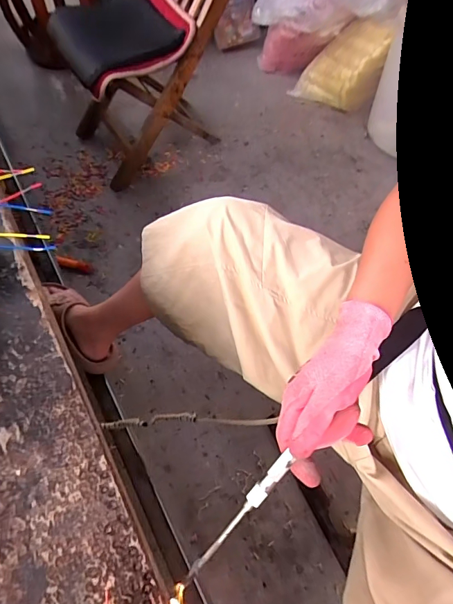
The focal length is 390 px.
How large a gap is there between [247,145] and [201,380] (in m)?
0.837

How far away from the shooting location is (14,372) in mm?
410

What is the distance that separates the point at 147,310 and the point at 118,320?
75 millimetres

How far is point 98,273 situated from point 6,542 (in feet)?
2.743

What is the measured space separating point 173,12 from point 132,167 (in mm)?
453

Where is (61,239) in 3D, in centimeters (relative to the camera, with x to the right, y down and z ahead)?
(-48.7, -18.5, 115.9)

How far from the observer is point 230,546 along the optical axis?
800 mm

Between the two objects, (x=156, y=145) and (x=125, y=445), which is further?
(x=156, y=145)

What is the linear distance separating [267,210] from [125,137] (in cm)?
94.5

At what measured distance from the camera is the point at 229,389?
0.957 metres

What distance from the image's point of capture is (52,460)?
366 mm

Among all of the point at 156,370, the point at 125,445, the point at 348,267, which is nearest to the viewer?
the point at 348,267

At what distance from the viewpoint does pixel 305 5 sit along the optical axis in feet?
4.219

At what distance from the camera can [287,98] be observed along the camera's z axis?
4.824 ft

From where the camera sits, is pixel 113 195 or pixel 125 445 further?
pixel 113 195

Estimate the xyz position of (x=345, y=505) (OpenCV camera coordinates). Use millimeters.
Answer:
(258, 439, 850)

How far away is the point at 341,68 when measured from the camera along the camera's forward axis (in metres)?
1.339

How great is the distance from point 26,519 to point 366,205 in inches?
47.69

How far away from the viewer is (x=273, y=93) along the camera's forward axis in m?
1.469

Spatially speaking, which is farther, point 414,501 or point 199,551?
point 199,551

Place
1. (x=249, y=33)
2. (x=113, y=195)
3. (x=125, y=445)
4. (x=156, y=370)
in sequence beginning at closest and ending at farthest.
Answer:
(x=125, y=445)
(x=156, y=370)
(x=113, y=195)
(x=249, y=33)

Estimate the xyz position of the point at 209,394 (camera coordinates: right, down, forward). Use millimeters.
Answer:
(-41, 225, 958)

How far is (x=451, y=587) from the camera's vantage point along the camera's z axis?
348mm
